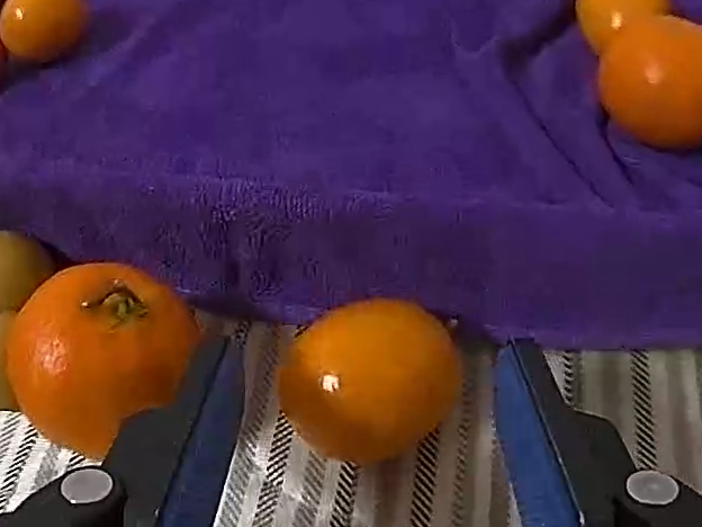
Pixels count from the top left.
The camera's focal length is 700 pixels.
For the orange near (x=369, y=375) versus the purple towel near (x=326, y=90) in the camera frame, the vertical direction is down.
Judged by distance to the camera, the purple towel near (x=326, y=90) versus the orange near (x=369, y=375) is farther.
